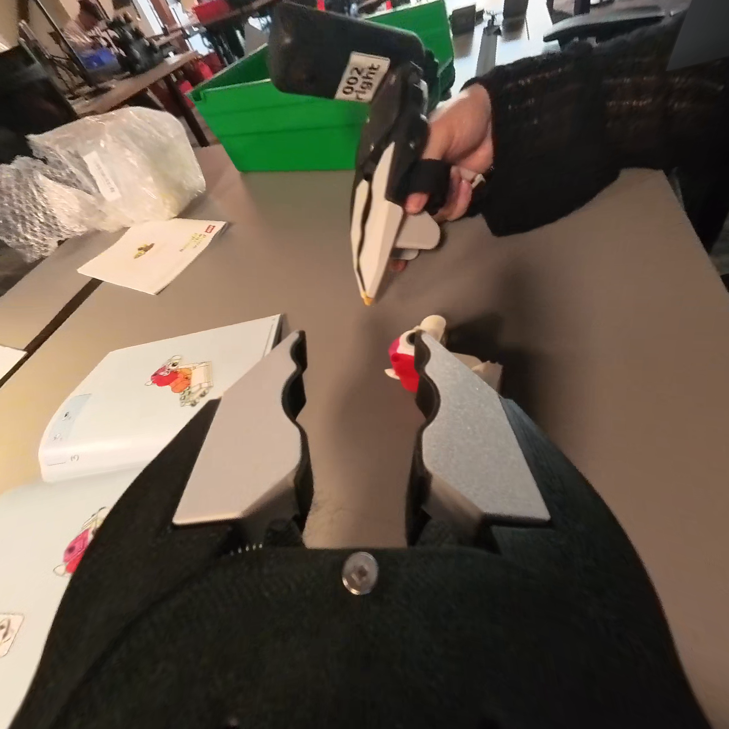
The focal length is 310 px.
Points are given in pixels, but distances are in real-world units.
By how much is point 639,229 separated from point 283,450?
306 mm

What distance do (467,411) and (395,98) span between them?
22.9 centimetres

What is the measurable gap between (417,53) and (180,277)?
0.989ft

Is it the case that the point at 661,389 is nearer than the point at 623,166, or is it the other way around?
the point at 661,389

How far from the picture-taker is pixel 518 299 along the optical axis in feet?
0.731

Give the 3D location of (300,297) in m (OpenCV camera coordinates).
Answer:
(-0.058, -0.061, 0.278)

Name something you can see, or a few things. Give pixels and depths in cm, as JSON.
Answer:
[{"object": "small lego animal model", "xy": [402, 363], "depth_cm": 18.8}, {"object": "white leaflet", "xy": [158, 254], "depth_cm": 38.3}, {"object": "open instruction booklet", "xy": [130, 390], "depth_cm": 23.7}]

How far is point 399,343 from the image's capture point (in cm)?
19.4

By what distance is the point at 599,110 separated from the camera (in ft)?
0.796

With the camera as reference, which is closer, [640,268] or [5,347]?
[640,268]

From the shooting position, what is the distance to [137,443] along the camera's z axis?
0.212 meters

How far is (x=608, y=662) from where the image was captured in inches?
1.63

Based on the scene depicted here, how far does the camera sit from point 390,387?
20.5cm

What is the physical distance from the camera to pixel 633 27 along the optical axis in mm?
707

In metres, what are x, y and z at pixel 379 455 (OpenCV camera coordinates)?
(0.009, 0.053, 0.181)

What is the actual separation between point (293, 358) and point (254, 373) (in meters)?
0.015

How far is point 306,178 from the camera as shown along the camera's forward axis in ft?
1.362

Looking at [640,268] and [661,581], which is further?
[640,268]
